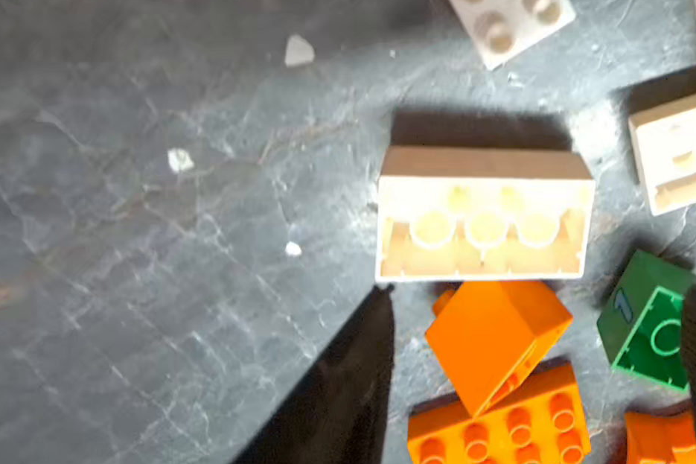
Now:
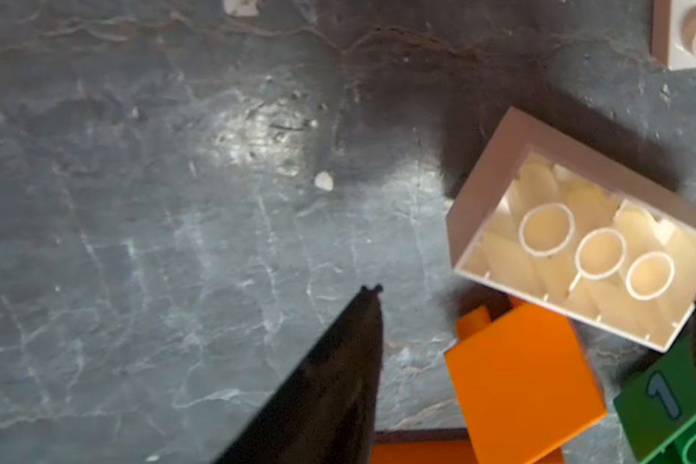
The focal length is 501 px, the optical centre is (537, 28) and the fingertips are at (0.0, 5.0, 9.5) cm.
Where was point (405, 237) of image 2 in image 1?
[369, 263]
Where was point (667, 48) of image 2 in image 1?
[479, 54]
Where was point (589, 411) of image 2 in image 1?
[523, 344]
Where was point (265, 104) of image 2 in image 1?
[228, 216]
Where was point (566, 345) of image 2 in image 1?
[500, 300]
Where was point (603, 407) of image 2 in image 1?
[542, 336]
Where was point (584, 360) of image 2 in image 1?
[542, 302]
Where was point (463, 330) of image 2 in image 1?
[437, 311]
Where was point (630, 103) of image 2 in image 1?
[489, 100]
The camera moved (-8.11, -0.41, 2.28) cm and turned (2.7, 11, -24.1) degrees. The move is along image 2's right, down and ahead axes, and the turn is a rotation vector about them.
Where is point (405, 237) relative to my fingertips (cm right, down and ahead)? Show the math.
Same point in image 1: (369, 263)
Lens distortion: small
Without the rotation = (369, 263) rotated by (-2.7, -11, 24.1) degrees = (149, 196)
Shift in x = 149 − 405 = -256 px
Pixels from centre = 149 − 537 = -388 px
Depth = (focal length × move right − pixels from centre × move ahead) ÷ shift = (501 × (-8.11) − (-388) × 2.28) ÷ (-256) = (-4063.11 − (-884.64)) ÷ (-256) = -3178.47 ÷ (-256) = 12.4 cm
Right of the camera ≈ -3.3 cm
Down from the camera ≈ 4.9 cm
Offset = (right, down, depth) − fingertips = (-3.3, 4.9, 12.4) − (0.0, 5.0, 9.5) = (-3.3, -0.1, 2.9) cm
Between the fingers? no
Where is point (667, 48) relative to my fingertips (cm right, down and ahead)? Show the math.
Same point in image 1: (479, 54)
Lens distortion: small
Without the rotation = (479, 54) rotated by (-2.7, -11, 24.1) degrees = (370, 31)
Shift in x = 370 − 667 = -297 px
Pixels from centre = 370 − 537 = -167 px
Depth = (focal length × move right − pixels from centre × move ahead) ÷ shift = (501 × (-8.11) − (-167) × 2.28) ÷ (-297) = (-4063.11 − (-380.76)) ÷ (-297) = -3682.35 ÷ (-297) = 12.4 cm
Right of the camera = (x − centre x) × depth ÷ focal length = (667 − 537) × 12.4 ÷ 501 = 3.2 cm
Down from the camera = (y − centre y) × depth ÷ focal length = (48 − 28) × 12.4 ÷ 501 = 0.5 cm
Offset = (right, down, depth) − fingertips = (3.2, 0.5, 12.4) − (0.0, 5.0, 9.5) = (3.2, -4.5, 2.9) cm
Between the fingers? no
